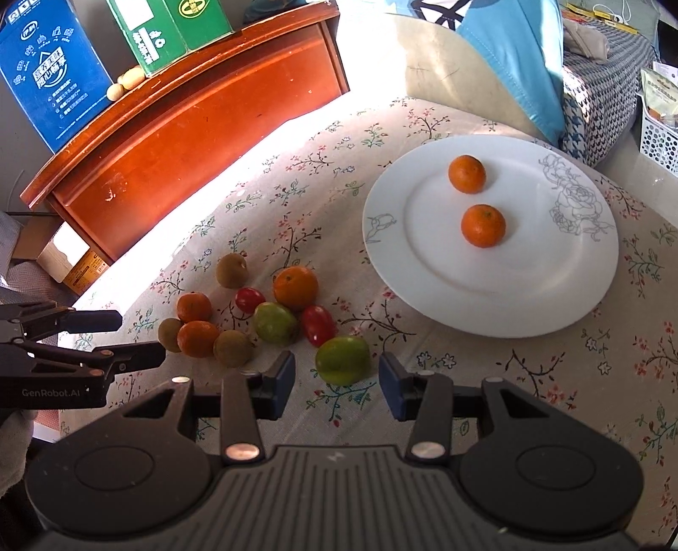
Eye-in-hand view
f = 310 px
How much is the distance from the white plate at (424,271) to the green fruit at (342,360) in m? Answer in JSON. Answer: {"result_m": 0.082}
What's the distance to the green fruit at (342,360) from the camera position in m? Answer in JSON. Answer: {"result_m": 0.172}
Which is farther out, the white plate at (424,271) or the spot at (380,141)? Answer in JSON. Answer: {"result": "spot at (380,141)"}
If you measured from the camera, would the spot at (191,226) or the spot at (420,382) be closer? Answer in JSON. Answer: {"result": "spot at (420,382)"}
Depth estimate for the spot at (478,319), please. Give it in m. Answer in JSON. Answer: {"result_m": 0.172}
